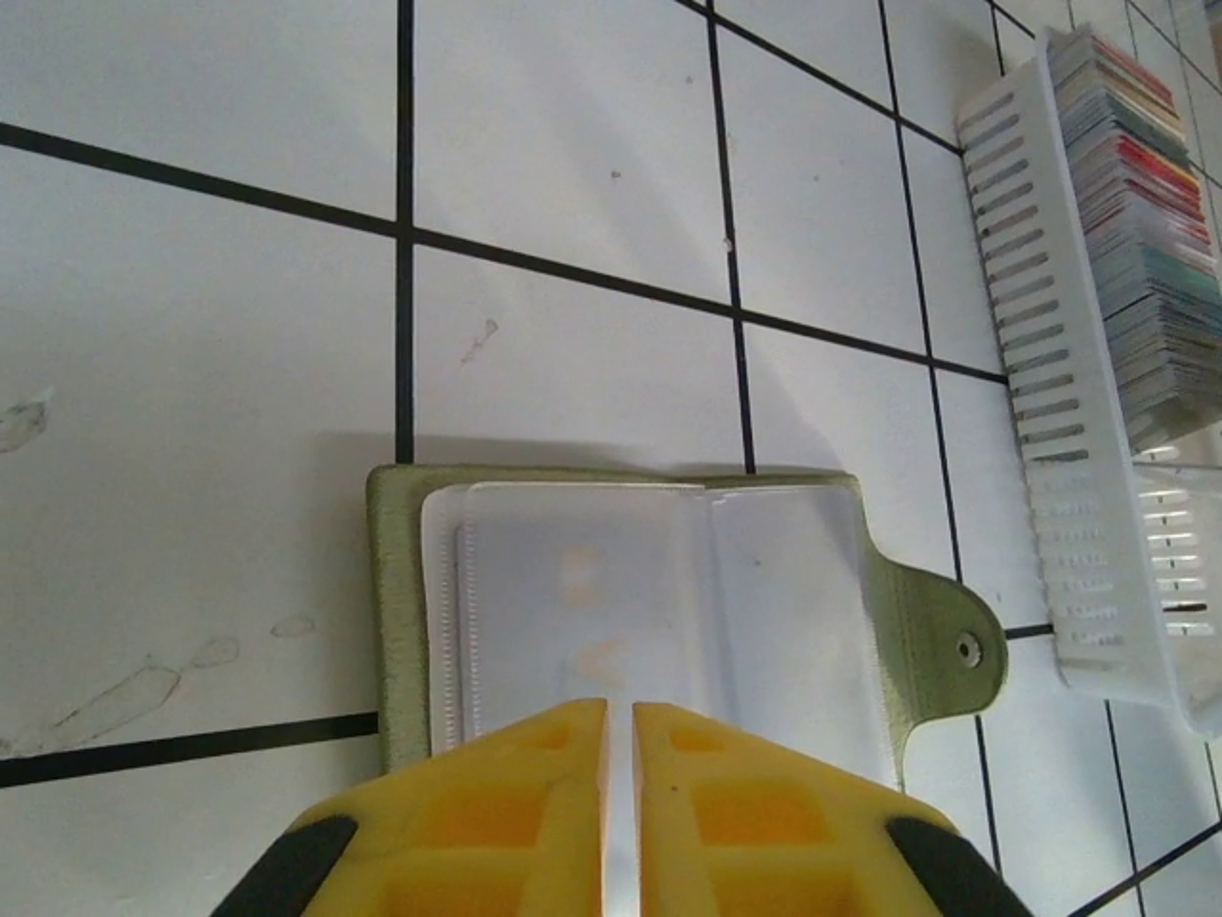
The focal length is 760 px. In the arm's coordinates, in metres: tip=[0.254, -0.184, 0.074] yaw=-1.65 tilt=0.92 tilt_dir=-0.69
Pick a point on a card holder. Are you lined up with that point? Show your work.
Card holder: at (392, 612)
Going straight down, the gripper lands at: (440, 712)
Gap right in the image ≈ -0.009 m
Gap up in the image ≈ 0.017 m
Image right, in the arm's axes = (cos(yaw), sin(yaw)) = (cos(-1.65), sin(-1.65)) = (-0.079, -0.997)
Image up, in the arm's axes = (-sin(yaw), cos(yaw)) = (0.997, -0.079)
Move = gap right · image right + gap up · image up = -0.009 · (-0.079, -0.997) + 0.017 · (0.997, -0.079) = (0.018, 0.008) m
Target = tip + move = (0.254, -0.184) + (0.018, 0.008) = (0.272, -0.176) m
Distance to move = √(0.018² + 0.008²) = 0.01970 m
Lined up (within 0.02 m)? 0.01970 < 0.02, so yes
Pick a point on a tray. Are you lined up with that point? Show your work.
Tray: at (1041, 325)
Going straight down, the gripper lands at: (440, 712)
Gap right in the image ≈ 0.231 m
Gap up in the image ≈ 0.132 m
Image right, in the arm's axes = (cos(yaw), sin(yaw)) = (cos(-1.65), sin(-1.65)) = (-0.079, -0.997)
Image up, in the arm's axes = (-sin(yaw), cos(yaw)) = (0.997, -0.079)
Move = gap right · image right + gap up · image up = 0.231 · (-0.079, -0.997) + 0.132 · (0.997, -0.079) = (0.113, -0.241) m
Target = tip + move = (0.254, -0.184) + (0.113, -0.241) = (0.367, -0.425) m
Distance to move = √(0.113² + (-0.241)²) = 0.266 m
Lined up (within 0.02 m)? 0.266 ≥ 0.02, so no
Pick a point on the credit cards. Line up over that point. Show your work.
Credit cards: at (1146, 213)
Going straight down, the gripper lands at: (440, 712)
Gap right in the image ≈ 0.243 m
Gap up in the image ≈ 0.166 m
Image right, in the arm's axes = (cos(yaw), sin(yaw)) = (cos(-1.65), sin(-1.65)) = (-0.079, -0.997)
Image up, in the arm's axes = (-sin(yaw), cos(yaw)) = (0.997, -0.079)
Move = gap right · image right + gap up · image up = 0.243 · (-0.079, -0.997) + 0.166 · (0.997, -0.079) = (0.146, -0.255) m
Target = tip + move = (0.254, -0.184) + (0.146, -0.255) = (0.400, -0.439) m
Distance to move = √(0.146² + (-0.255)²) = 0.294 m
Lined up before the move (within 0.02 m)? 0.294 ≥ 0.02, so no
